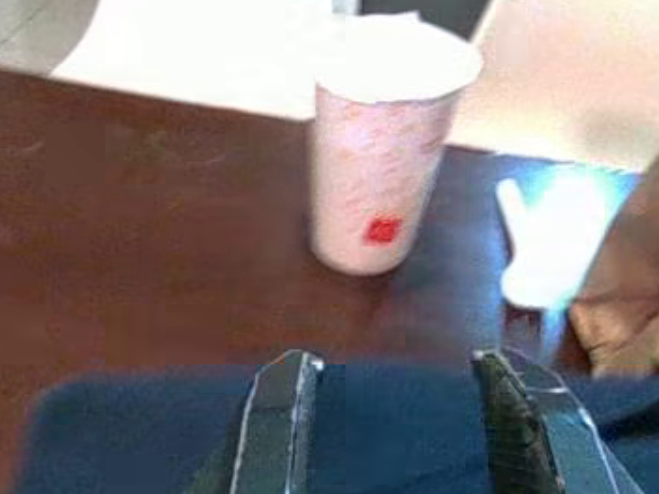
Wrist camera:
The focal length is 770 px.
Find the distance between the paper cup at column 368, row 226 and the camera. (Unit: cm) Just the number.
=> 38.0
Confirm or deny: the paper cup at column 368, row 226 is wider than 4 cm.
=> Yes.
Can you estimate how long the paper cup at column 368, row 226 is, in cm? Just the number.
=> 13.1
